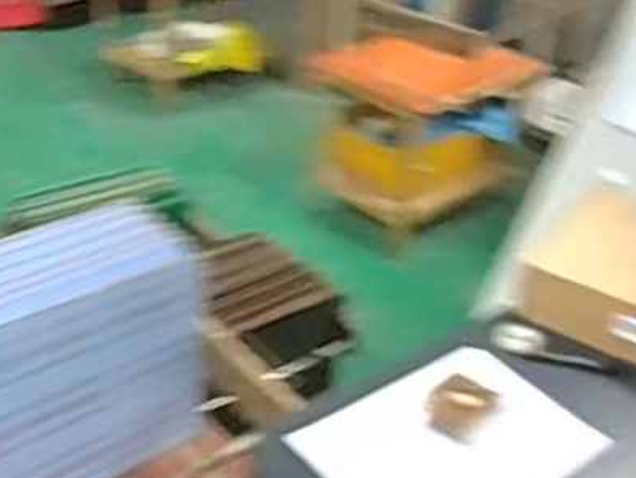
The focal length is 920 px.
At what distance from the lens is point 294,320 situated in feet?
7.044

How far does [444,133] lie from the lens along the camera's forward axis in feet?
9.247

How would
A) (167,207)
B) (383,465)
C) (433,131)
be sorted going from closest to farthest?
1. (383,465)
2. (167,207)
3. (433,131)

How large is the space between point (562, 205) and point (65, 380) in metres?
0.875

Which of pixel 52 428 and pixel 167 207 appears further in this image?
pixel 167 207

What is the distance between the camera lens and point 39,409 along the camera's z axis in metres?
1.246

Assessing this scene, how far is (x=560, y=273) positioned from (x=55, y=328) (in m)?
0.685

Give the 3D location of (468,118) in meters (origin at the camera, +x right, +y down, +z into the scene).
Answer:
(0.460, -0.366, 2.831)

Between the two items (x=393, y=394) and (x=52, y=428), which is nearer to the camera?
(x=393, y=394)

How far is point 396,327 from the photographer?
241.6 centimetres

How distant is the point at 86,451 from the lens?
127.9 cm

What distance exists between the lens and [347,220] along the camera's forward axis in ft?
9.663

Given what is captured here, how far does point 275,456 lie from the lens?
39.65 inches

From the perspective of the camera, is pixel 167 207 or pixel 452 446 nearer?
pixel 452 446

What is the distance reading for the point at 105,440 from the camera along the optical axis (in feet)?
4.244

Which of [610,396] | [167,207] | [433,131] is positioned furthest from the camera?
[433,131]

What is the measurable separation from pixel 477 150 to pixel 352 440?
1.953m

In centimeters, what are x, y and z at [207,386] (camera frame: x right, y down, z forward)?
(-16.3, 21.8, 134.0)

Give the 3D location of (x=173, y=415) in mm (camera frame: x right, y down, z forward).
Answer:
(-213, 260, 1334)

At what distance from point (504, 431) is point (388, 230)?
1.833 metres

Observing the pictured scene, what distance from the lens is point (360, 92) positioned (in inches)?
109.67

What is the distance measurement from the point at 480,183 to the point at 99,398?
5.935 ft

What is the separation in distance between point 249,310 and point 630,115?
97.7 cm
